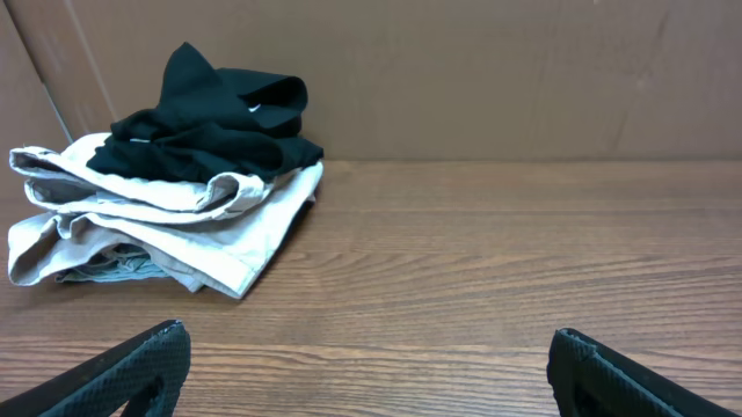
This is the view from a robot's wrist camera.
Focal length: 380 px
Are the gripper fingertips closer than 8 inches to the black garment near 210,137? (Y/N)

N

